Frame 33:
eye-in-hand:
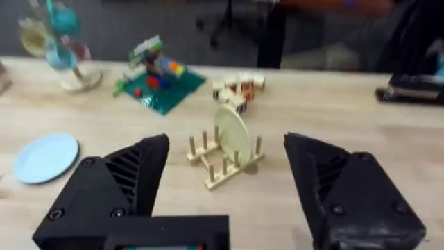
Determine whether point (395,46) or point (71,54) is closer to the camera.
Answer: Point (71,54)
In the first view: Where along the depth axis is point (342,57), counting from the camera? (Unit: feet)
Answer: 6.6 feet
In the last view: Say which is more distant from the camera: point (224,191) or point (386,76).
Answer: Point (386,76)
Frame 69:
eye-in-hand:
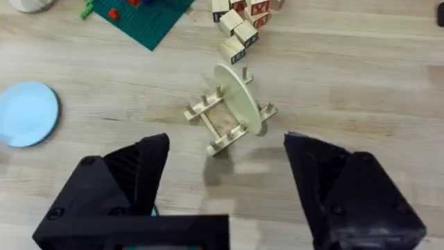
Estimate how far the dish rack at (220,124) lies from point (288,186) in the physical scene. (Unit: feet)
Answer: 0.5 feet
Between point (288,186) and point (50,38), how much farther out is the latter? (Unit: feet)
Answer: 0.2 feet
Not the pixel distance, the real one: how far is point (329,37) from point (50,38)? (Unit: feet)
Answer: 1.7 feet
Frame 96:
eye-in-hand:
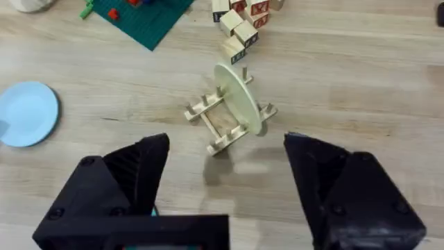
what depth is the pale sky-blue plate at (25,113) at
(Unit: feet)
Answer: 1.4 feet
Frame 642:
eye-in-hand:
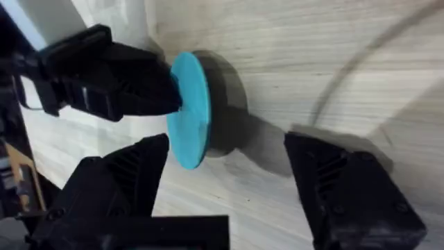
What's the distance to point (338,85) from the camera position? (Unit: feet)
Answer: 0.6 feet
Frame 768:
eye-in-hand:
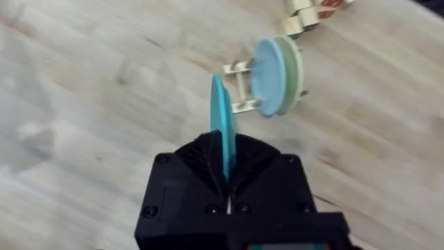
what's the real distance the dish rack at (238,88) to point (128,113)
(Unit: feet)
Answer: 0.6 feet
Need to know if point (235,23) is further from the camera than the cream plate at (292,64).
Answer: Yes
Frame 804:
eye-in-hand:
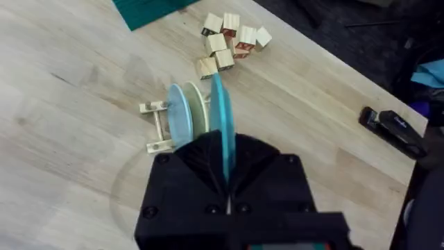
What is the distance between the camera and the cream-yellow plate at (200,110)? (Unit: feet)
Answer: 1.2 feet
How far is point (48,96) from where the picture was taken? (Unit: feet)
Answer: 1.3 feet
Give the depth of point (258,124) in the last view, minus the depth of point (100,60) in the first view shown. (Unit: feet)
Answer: -5.7 feet
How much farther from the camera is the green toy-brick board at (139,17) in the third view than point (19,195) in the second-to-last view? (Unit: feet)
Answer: 0.2 feet
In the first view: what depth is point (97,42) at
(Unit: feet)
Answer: 7.9 feet
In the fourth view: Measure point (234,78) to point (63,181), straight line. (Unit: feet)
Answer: 2.1 feet
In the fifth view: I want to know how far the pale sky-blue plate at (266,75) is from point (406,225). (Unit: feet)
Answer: 1.3 feet
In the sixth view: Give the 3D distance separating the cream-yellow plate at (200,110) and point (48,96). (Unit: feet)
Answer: 0.8 feet
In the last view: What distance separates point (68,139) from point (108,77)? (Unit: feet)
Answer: 0.4 feet
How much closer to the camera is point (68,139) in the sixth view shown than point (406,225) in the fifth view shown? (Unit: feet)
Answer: 0.2 feet
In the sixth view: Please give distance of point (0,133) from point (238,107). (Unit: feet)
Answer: 1.2 feet
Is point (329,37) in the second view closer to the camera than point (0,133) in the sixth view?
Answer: No
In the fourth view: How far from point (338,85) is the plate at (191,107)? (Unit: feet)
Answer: 0.4 feet
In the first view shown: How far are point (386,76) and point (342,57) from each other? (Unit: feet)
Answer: 4.9 feet
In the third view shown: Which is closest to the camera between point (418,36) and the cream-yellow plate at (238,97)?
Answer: The cream-yellow plate at (238,97)
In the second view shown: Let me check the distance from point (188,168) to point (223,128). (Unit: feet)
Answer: 0.3 feet
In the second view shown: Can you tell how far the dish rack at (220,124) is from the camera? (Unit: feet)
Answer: 1.4 feet
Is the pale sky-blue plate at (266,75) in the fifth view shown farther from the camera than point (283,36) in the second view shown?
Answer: No
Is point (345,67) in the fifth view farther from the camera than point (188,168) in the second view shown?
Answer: Yes
